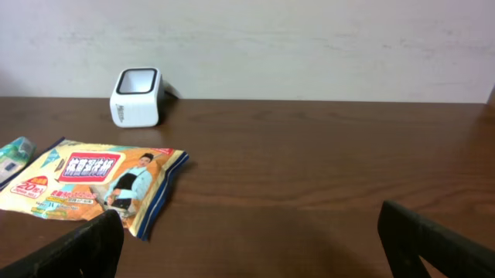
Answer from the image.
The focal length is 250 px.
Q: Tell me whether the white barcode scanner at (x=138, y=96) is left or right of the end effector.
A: left
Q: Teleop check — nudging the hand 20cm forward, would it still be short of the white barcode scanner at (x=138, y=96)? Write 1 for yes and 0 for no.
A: 1
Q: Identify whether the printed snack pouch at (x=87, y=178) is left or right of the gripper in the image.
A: left
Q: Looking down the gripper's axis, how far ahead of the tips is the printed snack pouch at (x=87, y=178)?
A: 18.7cm
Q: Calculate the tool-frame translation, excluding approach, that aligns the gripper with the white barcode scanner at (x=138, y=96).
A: left 20.4cm, then down 5.2cm
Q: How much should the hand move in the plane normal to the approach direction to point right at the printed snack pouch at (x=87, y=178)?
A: left 19.7cm, then down 10.3cm
